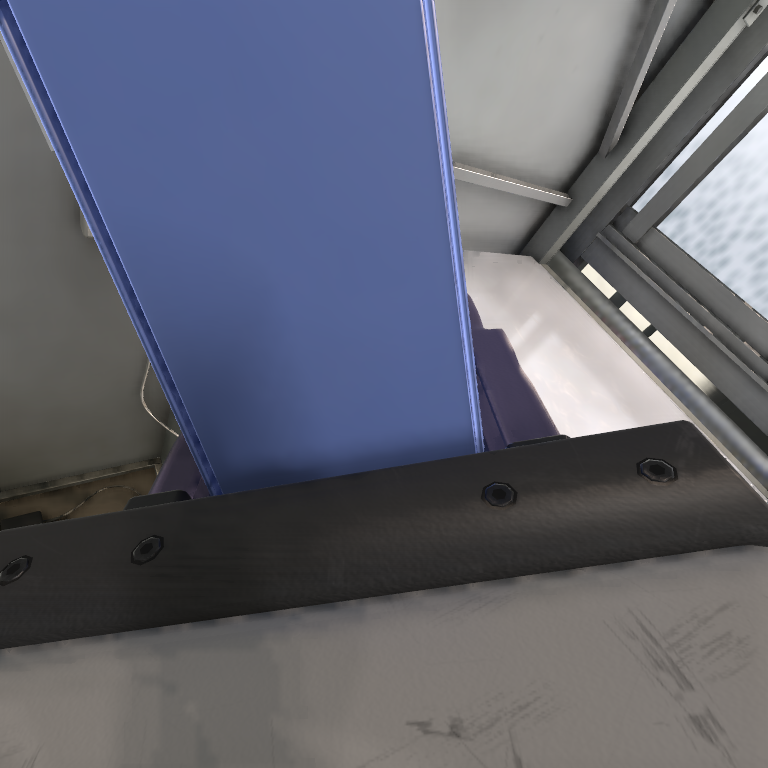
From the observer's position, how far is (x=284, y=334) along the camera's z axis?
0.074 metres

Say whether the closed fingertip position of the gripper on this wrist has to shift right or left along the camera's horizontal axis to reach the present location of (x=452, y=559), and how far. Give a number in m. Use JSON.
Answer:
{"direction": "right", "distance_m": 0.017}

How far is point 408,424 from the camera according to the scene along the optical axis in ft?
0.269

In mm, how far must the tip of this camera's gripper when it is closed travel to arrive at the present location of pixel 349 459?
73

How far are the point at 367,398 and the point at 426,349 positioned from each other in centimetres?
1.4

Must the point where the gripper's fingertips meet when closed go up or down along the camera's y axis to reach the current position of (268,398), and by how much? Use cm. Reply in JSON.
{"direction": "down", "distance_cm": 2.0}

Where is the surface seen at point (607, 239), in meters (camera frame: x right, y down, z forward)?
(0.393, -0.254, 0.773)

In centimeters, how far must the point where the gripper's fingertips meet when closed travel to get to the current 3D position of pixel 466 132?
46.7

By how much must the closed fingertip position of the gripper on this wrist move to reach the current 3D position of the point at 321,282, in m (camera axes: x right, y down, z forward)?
(-0.001, 0.001, -0.081)

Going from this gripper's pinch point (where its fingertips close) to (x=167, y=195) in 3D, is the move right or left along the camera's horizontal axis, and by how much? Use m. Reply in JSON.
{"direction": "left", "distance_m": 0.023}

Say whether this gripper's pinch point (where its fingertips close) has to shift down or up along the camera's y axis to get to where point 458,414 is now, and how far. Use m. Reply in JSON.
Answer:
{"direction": "down", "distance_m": 0.023}

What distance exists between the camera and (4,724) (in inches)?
1.84

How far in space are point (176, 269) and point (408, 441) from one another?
4.9cm

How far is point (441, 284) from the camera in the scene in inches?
2.79

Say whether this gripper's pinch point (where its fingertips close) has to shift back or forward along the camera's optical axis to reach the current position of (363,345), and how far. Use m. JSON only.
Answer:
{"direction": "back", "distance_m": 0.076}

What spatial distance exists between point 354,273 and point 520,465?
0.127ft

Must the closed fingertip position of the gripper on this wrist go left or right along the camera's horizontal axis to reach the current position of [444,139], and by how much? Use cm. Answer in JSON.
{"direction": "right", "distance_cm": 1.7}

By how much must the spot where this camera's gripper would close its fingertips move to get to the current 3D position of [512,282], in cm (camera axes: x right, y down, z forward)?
(19.5, -13.0, 48.6)

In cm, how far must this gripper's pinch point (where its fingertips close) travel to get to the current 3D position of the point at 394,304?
8.0

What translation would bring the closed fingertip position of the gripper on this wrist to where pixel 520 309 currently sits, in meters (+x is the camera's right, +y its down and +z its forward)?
(0.192, -0.083, 0.439)
